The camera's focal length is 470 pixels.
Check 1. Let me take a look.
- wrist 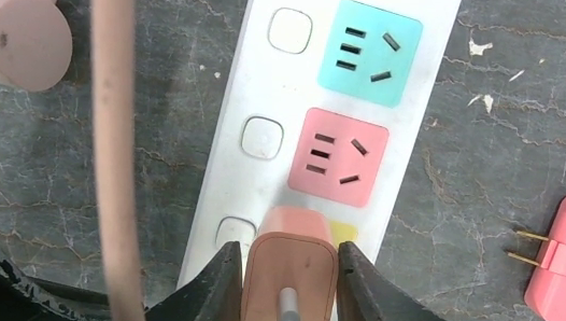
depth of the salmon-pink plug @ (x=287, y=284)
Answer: 0.139 m.
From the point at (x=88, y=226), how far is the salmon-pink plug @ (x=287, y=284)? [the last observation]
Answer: 0.122 m.
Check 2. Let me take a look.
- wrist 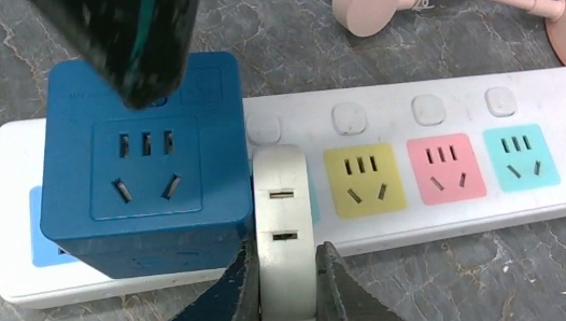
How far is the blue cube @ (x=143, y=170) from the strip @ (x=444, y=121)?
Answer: 0.155 m.
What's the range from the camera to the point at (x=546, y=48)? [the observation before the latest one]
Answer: 0.213 m.
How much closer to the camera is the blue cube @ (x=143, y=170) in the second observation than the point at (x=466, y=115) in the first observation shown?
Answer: 0.080 m.
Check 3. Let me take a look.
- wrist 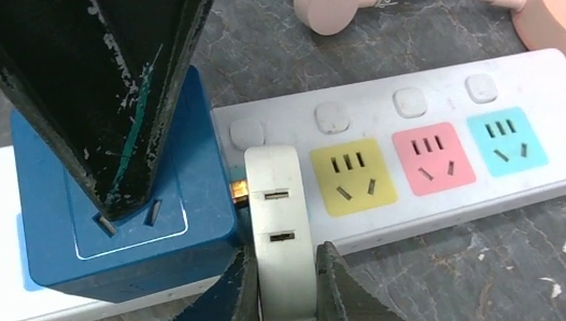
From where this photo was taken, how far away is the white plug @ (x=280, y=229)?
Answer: 0.131 m.
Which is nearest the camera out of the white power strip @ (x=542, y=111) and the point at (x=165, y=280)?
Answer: The point at (x=165, y=280).
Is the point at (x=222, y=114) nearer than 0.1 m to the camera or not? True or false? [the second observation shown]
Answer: False.
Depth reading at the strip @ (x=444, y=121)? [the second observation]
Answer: 0.230 m.
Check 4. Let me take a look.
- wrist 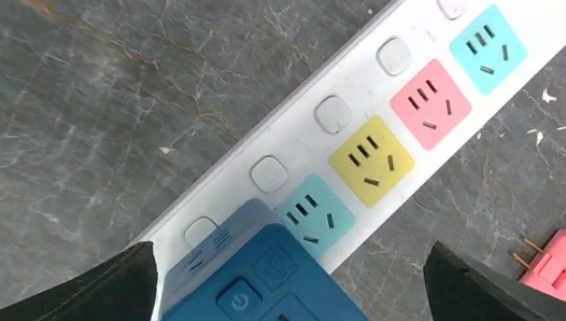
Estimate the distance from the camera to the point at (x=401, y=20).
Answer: 0.229 m.
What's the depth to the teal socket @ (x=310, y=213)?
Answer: 0.226 m.
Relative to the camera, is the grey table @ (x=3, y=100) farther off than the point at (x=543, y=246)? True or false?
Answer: False.
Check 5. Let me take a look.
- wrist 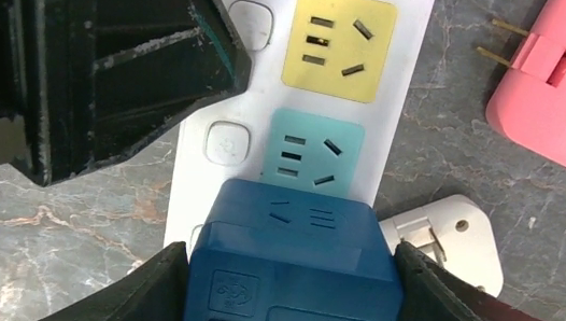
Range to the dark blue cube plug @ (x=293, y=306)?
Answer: 0.122 m.
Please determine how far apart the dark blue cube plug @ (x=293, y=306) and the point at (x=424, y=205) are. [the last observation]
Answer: 0.113 m.
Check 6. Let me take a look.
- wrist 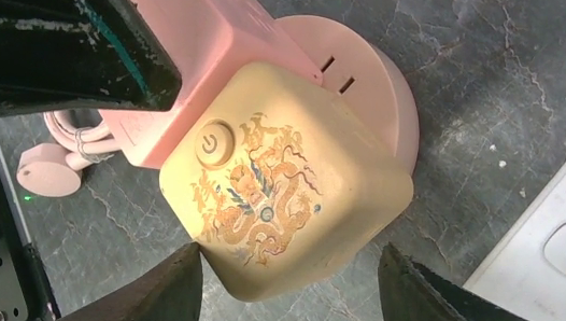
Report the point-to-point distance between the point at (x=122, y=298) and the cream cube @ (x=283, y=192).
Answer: 0.051 m.
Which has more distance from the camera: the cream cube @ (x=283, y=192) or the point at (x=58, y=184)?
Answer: The point at (x=58, y=184).
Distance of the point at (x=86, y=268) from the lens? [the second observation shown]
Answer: 0.183 m.
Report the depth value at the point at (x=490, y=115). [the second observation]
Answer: 0.236 m.
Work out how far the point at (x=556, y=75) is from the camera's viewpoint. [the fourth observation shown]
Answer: 0.283 m.
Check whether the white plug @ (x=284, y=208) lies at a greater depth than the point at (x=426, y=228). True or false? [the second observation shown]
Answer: False.
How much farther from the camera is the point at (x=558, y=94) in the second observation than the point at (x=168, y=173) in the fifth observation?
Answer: 0.041 m.
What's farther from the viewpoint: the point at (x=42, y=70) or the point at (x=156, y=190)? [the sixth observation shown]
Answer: The point at (x=156, y=190).
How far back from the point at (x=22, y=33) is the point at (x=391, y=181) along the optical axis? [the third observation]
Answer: 0.118 m.
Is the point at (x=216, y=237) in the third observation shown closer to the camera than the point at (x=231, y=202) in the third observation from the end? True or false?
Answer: True.
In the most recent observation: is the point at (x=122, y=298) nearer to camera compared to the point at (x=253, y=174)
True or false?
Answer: True.
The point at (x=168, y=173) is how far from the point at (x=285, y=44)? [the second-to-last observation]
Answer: 0.082 m.
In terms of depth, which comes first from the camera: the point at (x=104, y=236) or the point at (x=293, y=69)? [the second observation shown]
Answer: The point at (x=104, y=236).
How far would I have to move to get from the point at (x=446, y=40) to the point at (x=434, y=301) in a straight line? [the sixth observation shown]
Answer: 0.136 m.
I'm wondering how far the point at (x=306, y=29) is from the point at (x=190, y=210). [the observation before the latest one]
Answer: 0.080 m.
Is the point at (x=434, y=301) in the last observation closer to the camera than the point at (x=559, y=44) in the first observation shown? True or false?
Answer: True.
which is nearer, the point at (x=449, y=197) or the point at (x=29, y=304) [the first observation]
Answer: The point at (x=29, y=304).
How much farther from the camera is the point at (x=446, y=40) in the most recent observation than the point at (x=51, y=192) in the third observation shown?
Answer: 0.063 m.
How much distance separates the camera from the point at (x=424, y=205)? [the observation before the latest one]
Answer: 0.214 m.
